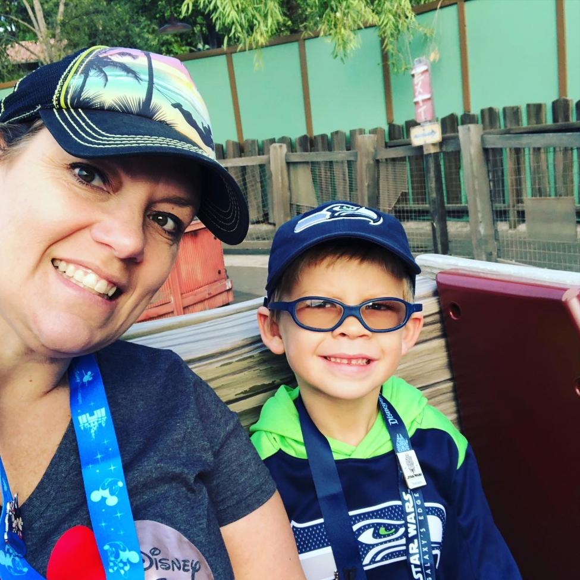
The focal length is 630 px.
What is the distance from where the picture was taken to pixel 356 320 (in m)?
1.46

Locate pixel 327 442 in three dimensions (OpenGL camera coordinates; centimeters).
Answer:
(9, -37, -153)

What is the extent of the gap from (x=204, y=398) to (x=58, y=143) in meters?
0.56

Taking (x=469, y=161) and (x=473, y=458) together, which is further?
(x=469, y=161)

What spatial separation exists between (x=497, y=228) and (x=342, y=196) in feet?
7.76

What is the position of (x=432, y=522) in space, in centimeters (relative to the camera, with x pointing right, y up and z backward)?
(34, -55, -151)

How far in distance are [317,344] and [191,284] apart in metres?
3.68

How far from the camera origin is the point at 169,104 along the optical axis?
105cm

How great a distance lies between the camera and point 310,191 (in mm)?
8242

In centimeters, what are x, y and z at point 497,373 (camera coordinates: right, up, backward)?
(56, -22, -169)

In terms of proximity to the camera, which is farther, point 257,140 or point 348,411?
point 257,140

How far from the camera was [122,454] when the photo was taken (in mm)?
1111

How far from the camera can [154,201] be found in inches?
41.9

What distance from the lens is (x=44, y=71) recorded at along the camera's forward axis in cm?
102

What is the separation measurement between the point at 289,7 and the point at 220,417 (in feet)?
32.0

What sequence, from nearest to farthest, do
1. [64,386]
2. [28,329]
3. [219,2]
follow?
[28,329] < [64,386] < [219,2]

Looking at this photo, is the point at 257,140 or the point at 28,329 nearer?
the point at 28,329

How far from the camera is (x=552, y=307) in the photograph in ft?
4.81

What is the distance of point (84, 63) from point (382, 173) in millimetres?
6440

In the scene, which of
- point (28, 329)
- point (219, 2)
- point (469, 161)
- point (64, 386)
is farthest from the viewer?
point (219, 2)

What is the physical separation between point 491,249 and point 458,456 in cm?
468

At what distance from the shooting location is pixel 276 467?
5.01ft

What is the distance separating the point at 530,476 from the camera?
1.66 metres
